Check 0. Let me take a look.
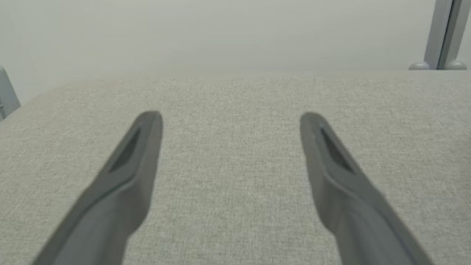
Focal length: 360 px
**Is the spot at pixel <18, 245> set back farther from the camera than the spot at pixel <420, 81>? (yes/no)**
No.

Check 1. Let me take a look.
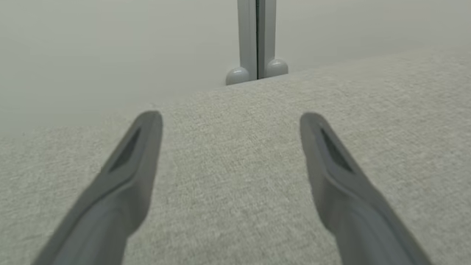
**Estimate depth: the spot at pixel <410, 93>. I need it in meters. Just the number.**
0.258

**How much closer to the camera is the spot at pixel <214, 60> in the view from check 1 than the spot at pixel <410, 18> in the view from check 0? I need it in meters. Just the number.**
0.106

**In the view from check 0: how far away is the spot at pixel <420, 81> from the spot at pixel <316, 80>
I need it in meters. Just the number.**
0.115

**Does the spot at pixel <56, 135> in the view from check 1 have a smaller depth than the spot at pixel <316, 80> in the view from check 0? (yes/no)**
Yes.

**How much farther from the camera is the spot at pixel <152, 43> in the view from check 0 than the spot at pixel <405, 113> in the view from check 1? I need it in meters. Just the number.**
0.530

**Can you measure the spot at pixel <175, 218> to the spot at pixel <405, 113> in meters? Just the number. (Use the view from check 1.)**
0.160

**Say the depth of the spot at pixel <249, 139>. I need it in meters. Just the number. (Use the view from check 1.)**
0.230

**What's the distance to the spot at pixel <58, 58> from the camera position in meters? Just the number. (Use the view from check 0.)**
0.822

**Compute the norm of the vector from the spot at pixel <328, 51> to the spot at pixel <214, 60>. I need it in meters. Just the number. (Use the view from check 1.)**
0.205

